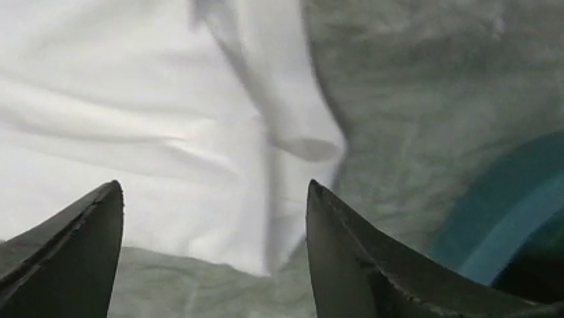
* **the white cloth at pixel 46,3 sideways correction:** 7 cm left
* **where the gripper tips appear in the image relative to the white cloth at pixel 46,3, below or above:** below
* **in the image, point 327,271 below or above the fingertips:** below
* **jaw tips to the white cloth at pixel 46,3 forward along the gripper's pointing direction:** 10 cm
